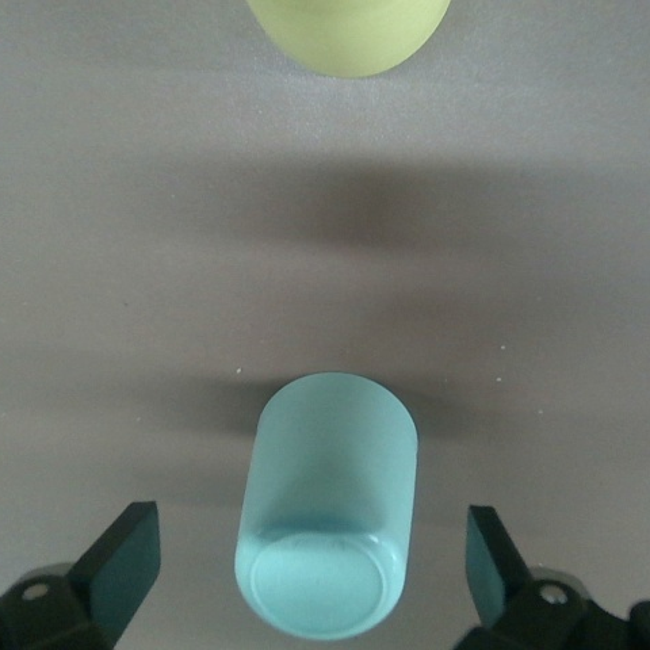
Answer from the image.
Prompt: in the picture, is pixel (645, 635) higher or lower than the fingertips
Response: lower

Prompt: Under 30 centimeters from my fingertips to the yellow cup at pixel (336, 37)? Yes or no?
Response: yes

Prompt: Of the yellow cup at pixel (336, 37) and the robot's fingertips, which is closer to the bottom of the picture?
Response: the robot's fingertips

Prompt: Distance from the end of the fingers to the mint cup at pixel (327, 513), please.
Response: 0.003 meters

